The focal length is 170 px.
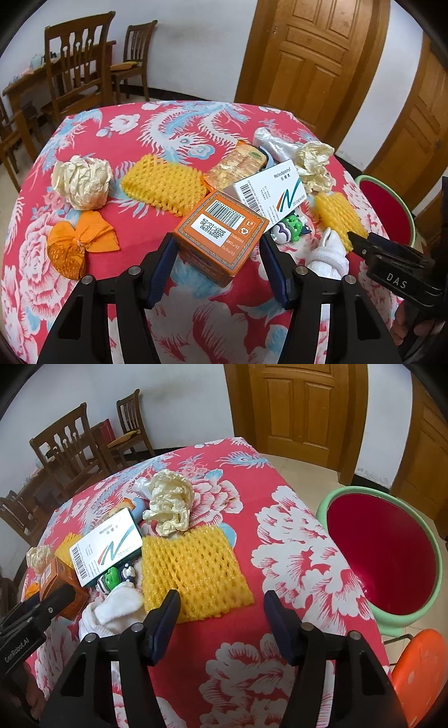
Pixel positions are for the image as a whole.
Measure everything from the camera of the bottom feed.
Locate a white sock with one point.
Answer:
[111,613]

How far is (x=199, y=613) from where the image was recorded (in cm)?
12.0

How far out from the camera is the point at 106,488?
0.998 ft

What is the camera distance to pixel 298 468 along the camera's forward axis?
119.5cm

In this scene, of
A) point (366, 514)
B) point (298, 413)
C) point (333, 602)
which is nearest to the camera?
point (333, 602)

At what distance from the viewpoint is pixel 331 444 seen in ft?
3.25

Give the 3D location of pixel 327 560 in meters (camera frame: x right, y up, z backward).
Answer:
(0.095, -0.010, -0.135)

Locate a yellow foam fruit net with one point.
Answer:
[193,571]

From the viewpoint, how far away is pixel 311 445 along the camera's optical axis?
43.08 inches

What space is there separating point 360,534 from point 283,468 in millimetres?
1132

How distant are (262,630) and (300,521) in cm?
11.7

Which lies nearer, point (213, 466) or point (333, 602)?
point (333, 602)

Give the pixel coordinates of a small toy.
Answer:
(111, 579)

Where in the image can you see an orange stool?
(420, 672)

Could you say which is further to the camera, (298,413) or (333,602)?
(298,413)

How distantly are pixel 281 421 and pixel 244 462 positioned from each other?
129.2 centimetres

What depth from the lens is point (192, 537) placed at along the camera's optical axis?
0.485 ft

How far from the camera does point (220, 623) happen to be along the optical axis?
0.393 ft

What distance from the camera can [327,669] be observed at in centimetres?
8.4

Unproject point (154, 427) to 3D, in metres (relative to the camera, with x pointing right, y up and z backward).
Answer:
(-0.709, 1.279, -1.370)

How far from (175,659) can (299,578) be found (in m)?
0.12
